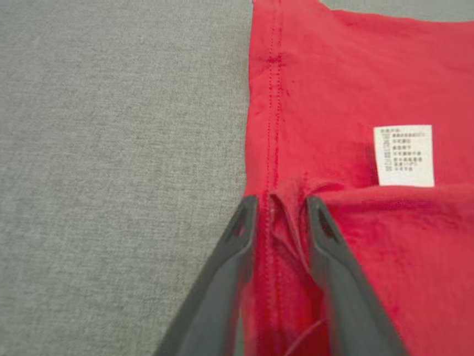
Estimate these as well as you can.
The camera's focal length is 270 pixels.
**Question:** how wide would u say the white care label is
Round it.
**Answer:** 3cm.

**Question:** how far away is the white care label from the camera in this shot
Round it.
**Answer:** 13cm.

